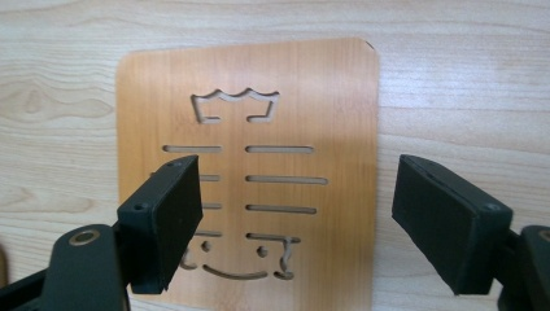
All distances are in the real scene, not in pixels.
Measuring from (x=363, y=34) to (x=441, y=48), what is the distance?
0.04 metres

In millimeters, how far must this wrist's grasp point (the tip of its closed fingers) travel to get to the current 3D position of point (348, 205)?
40

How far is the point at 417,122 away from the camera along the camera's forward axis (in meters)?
0.13

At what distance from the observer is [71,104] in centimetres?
16.9

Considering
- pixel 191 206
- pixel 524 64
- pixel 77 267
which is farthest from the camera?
pixel 524 64

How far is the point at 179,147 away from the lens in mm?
156

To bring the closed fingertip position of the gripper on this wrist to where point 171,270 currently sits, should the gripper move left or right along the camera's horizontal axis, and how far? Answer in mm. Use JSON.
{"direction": "left", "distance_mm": 36}

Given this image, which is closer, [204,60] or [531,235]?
[531,235]

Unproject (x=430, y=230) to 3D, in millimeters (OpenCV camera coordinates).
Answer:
(43, 21, 78)

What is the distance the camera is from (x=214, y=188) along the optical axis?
0.497 ft

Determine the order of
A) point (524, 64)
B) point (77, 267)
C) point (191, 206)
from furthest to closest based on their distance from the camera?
point (524, 64)
point (191, 206)
point (77, 267)

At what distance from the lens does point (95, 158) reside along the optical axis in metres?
0.17

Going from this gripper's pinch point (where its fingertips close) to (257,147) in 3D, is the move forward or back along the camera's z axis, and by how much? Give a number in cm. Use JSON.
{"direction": "forward", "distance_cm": 3.4}

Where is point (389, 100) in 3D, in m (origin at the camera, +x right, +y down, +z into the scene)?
(0.054, -0.026, 0.131)

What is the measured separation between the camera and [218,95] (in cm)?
14.9

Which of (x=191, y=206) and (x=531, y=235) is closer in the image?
(x=531, y=235)

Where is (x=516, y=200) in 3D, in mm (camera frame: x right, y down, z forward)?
(106, 20, 122)

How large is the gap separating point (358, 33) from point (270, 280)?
0.13m

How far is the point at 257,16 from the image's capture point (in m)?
0.14

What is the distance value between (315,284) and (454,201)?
9.5 cm

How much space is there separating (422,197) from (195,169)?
0.07m

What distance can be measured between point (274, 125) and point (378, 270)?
3.45 inches

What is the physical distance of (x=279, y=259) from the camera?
0.15 meters

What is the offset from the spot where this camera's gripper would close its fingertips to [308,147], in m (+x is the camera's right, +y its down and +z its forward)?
(0.008, -0.011, 0.027)

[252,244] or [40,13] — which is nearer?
[252,244]

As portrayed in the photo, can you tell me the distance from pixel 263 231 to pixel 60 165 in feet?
0.44

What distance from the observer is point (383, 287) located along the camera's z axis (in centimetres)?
13.7
